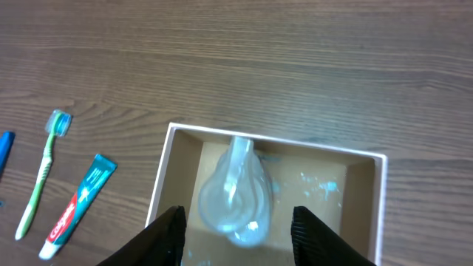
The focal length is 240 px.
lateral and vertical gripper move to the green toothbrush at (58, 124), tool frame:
26.4 cm left, then 6.5 cm down
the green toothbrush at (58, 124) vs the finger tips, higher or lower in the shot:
higher
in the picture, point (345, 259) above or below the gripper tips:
below
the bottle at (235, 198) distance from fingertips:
4.0 cm
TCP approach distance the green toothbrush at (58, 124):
25.2 cm
